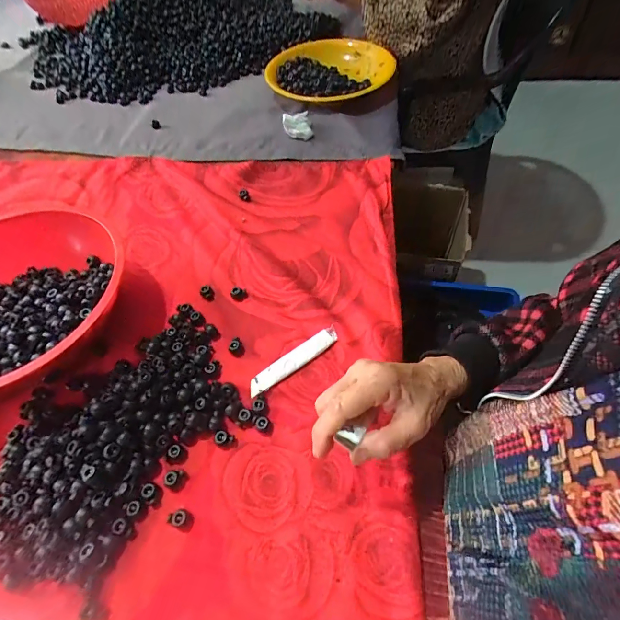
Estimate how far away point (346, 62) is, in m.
0.690
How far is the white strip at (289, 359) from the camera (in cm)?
40.0
